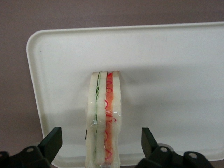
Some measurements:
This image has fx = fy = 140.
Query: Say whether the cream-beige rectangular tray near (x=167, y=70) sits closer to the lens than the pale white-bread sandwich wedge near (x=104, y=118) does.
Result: no
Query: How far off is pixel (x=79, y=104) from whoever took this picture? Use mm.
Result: 253 millimetres
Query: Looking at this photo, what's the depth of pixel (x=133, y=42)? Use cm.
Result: 22.6 centimetres
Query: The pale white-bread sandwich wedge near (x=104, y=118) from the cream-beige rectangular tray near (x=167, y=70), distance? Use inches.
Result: 5.7 inches
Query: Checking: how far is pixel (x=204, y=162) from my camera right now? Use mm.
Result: 89 millimetres
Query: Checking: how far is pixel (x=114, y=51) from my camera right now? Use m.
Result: 0.230 metres
